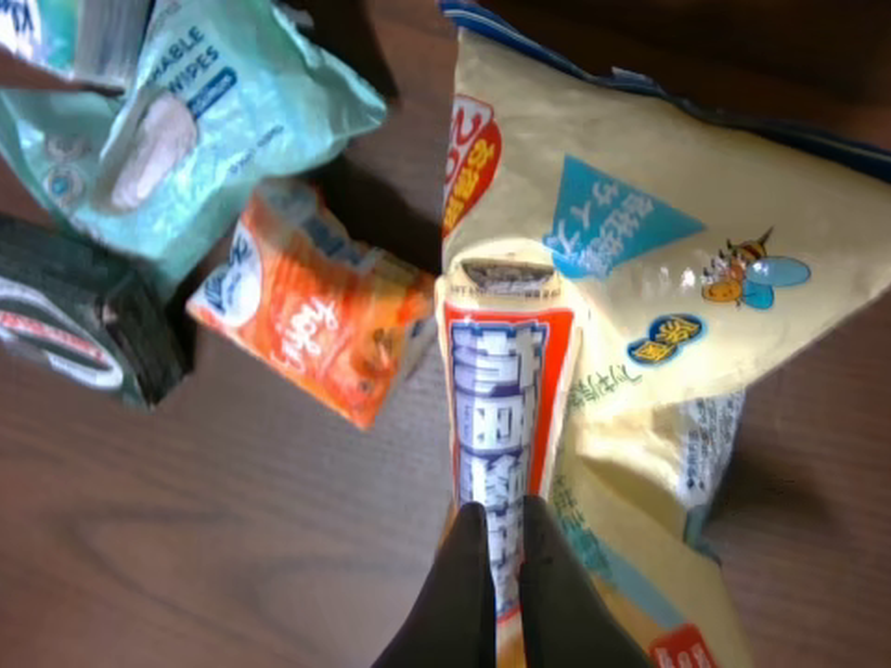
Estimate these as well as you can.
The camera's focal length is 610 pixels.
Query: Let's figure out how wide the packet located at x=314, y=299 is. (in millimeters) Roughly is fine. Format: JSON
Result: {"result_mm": 47}
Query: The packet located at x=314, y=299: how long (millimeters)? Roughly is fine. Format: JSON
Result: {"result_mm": 67}
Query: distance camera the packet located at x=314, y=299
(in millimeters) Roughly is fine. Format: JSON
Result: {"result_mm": 174}
